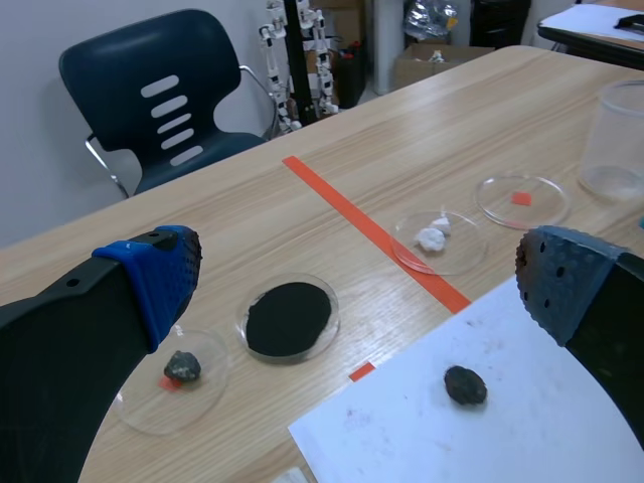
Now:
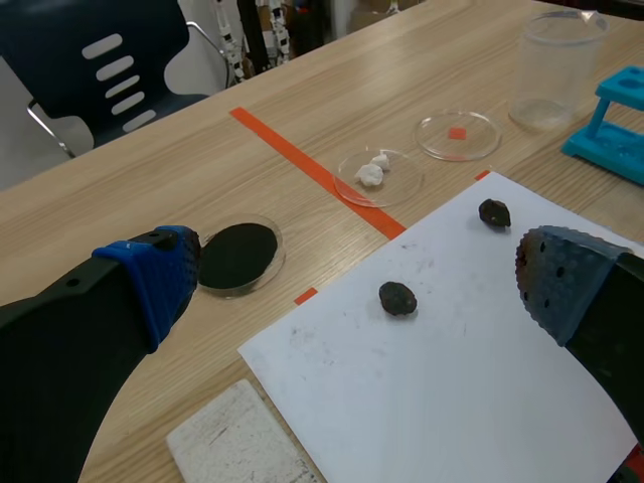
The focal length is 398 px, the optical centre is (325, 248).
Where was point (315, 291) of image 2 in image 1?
[372, 367]
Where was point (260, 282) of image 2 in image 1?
[312, 351]
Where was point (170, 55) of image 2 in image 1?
[221, 96]
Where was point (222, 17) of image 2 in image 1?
[271, 60]
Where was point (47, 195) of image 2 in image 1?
[100, 235]
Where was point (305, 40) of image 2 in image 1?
[347, 83]
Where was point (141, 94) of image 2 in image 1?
[191, 130]
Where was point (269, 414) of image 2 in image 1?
out of view
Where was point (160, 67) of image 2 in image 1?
[211, 107]
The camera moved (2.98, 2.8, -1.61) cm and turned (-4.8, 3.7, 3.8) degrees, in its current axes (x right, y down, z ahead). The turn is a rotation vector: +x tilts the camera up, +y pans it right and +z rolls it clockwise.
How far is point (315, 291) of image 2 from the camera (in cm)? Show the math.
Same point in image 1: (372, 367)
Lens distortion: small
Corrected for the turn = (372, 367) rotated by (4.8, -3.7, -3.8) degrees = (352, 328)
Shift in x = 352 − 315 = 37 px
Pixels from centre = 352 − 325 = 27 px
Depth = (focal length × move right − pixels from centre × move ahead) / shift = (398 × 2.98 − 27 × (-1.61)) / 37 = (1186.04 − (-43.47)) / 37 = 1229.51 / 37 = 33.2 cm
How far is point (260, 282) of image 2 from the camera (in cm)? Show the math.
Same point in image 1: (312, 351)
Lens distortion: small
Corrected for the turn = (312, 351) rotated by (4.8, -3.7, -3.8) degrees = (292, 318)
Shift in y = 318 − 282 = 36 px
Pixels from centre = 318 − 248 = 70 px
Depth = (focal length × move down − pixels from centre × move ahead) / shift = (398 × 2.8 − 70 × (-1.61)) / 36 = (1114.4 − (-112.7)) / 36 = 1227.1 / 36 = 34.1 cm
